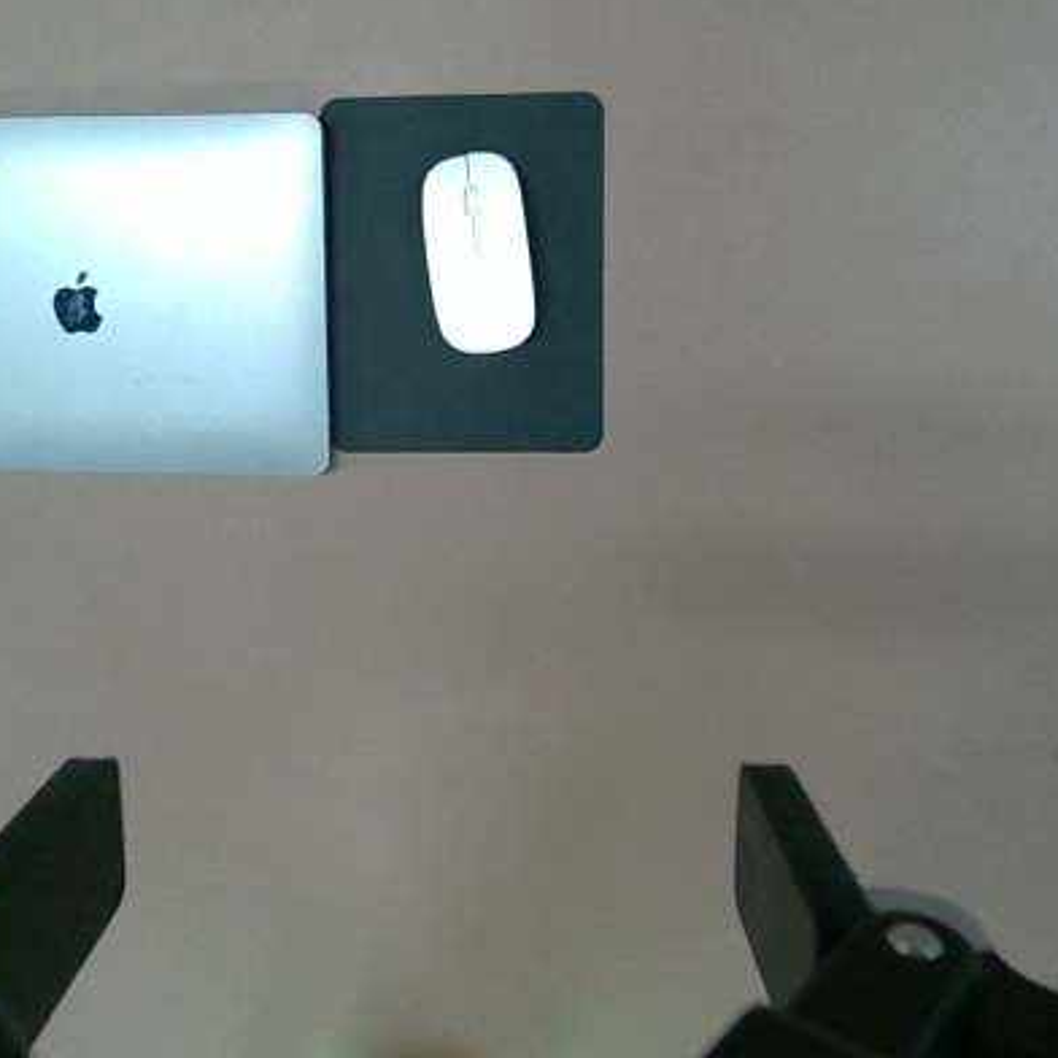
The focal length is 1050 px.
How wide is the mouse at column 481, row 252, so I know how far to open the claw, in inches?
Close to 2.2 inches.
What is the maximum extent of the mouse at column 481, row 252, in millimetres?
111 millimetres or so.
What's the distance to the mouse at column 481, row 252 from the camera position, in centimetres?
Somewhere near 59.2 centimetres.
